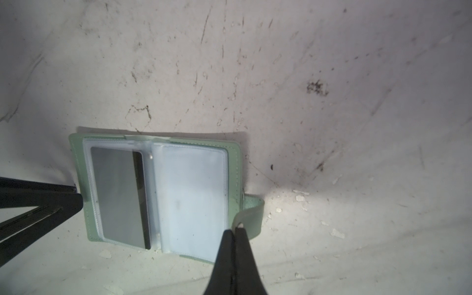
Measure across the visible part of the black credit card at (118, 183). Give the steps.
Physical size ≈ 9.1 cm
Opposite edges: (115, 149), (125, 243)
Apparent size = √((125 - 115)² + (243 - 149)²) = 95 px
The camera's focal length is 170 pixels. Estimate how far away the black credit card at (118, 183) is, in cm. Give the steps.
Depth = focal length · physical size / apparent size = 170 · 9.1 / 95 = 16.3 cm
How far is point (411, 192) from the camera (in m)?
0.104
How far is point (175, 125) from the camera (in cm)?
13.2
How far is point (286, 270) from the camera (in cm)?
13.6
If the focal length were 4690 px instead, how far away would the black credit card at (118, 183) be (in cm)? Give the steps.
Depth = focal length · physical size / apparent size = 4690 · 9.1 / 95 = 449.3 cm
